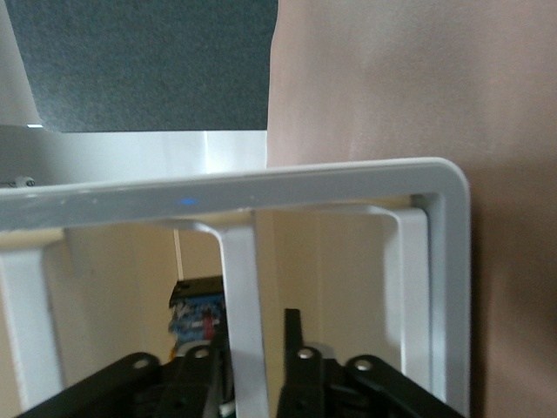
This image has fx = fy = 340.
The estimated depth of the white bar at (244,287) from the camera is 11.7 centimetres.
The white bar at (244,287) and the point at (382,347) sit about 8.7 centimetres from each other.
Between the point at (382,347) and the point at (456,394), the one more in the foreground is the point at (456,394).
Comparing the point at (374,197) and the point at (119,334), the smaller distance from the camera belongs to the point at (374,197).
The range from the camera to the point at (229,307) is 11.8 centimetres.
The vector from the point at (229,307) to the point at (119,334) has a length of 8.3 centimetres.
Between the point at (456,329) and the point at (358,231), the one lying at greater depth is the point at (358,231).
